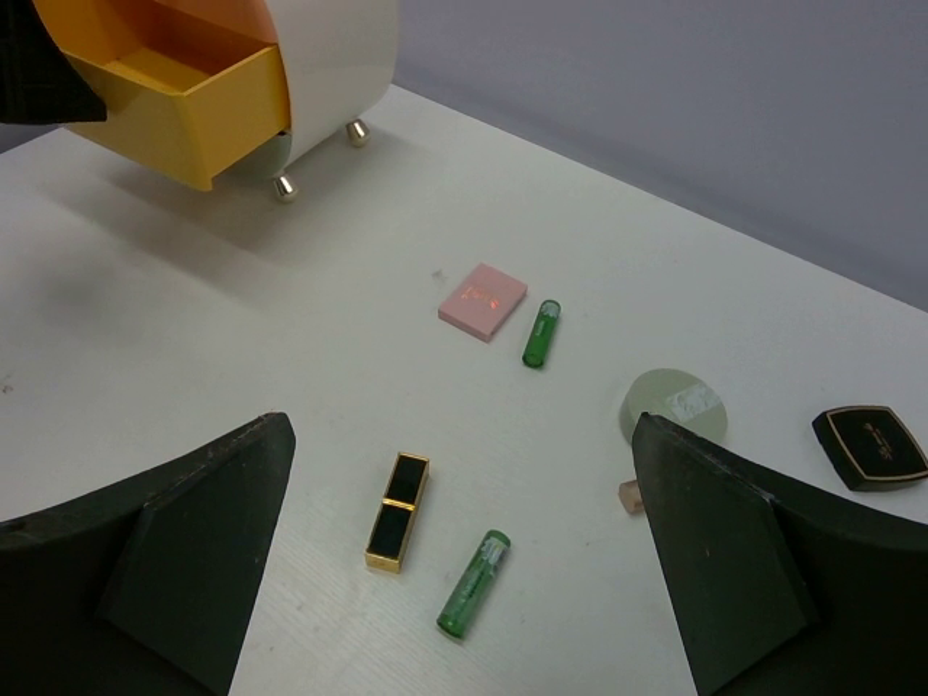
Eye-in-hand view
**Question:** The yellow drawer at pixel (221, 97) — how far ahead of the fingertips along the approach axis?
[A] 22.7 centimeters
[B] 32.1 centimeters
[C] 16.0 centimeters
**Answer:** [B] 32.1 centimeters

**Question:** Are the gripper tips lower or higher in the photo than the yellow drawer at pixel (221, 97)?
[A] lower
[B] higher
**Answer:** [A] lower

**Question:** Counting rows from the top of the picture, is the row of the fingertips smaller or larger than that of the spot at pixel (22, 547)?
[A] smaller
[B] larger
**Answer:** [A] smaller

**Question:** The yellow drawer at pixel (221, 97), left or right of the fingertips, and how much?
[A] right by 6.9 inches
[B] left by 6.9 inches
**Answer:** [B] left by 6.9 inches

